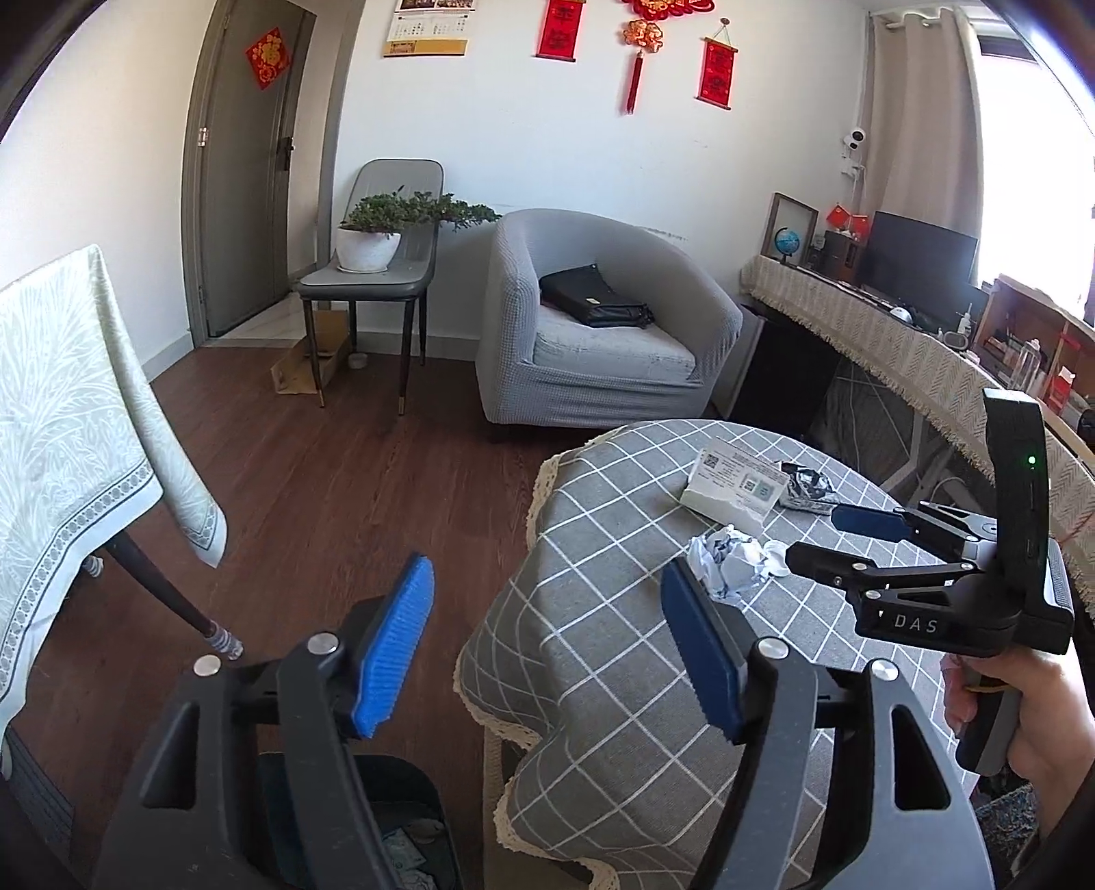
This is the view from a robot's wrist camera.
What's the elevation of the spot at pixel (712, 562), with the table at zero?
0.018 metres

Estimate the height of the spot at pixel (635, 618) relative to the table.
0.000 metres

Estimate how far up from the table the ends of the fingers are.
0.105 metres

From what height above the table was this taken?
0.208 metres

